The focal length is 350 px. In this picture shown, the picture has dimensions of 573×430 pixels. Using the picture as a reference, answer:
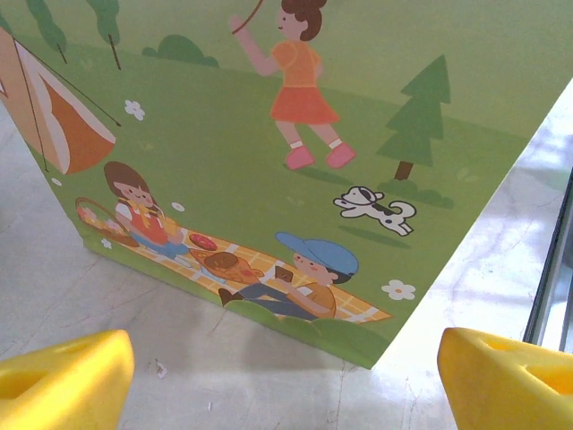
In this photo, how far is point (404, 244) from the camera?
0.125 meters

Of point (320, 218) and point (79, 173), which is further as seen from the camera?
point (79, 173)

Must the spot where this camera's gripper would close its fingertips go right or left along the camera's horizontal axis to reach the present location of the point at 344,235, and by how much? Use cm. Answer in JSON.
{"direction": "right", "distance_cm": 2.3}

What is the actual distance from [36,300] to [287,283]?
0.560 feet

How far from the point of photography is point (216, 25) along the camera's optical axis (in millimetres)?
94

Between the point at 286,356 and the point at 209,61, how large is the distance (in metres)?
0.167

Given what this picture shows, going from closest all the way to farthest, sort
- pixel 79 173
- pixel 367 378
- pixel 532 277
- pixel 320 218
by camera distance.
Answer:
pixel 320 218 < pixel 79 173 < pixel 367 378 < pixel 532 277

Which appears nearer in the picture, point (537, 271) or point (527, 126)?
point (527, 126)

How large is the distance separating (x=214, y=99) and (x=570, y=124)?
17.25 inches

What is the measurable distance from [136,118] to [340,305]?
0.120m

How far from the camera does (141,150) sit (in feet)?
0.475

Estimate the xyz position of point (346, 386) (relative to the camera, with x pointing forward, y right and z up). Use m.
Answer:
(0.197, 0.037, -0.096)

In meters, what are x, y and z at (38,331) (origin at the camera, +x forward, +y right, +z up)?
(0.211, -0.147, -0.070)

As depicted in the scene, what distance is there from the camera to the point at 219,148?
0.417 ft

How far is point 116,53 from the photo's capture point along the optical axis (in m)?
0.114

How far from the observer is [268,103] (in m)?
0.105

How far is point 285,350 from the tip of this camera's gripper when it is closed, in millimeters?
125

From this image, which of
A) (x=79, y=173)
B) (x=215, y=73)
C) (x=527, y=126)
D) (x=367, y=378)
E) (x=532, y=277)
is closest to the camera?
(x=527, y=126)

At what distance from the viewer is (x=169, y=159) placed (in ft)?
0.468

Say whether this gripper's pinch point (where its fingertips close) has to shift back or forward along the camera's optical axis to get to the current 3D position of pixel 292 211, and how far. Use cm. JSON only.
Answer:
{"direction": "forward", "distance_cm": 4.2}

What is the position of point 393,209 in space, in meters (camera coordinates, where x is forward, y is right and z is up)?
(0.116, 0.037, 0.002)

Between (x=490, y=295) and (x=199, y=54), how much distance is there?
0.239m

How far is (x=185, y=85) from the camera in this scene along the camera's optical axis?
0.369ft

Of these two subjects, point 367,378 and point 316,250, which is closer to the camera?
point 316,250

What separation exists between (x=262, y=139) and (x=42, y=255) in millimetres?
216

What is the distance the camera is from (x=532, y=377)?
64 millimetres

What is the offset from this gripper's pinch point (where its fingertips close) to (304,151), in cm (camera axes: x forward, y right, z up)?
(2.0, 0.7, 5.6)
